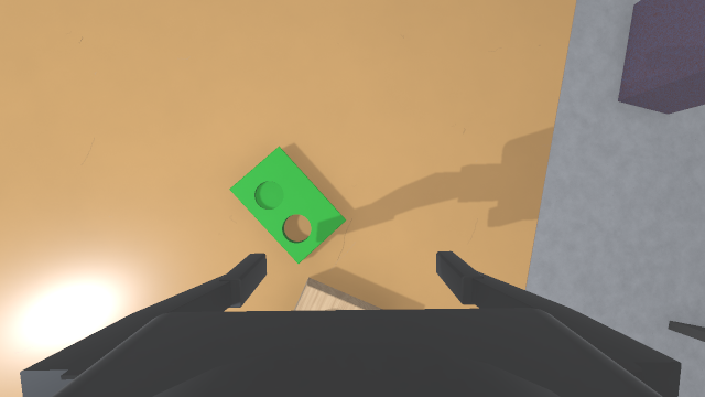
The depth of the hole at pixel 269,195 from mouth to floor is 0.003m.
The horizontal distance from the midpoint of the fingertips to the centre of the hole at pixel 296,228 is 0.036m.
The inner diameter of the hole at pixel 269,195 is 0.019m.
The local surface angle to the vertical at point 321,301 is 90 deg.
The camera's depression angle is 84 deg.
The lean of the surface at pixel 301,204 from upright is 90 deg.
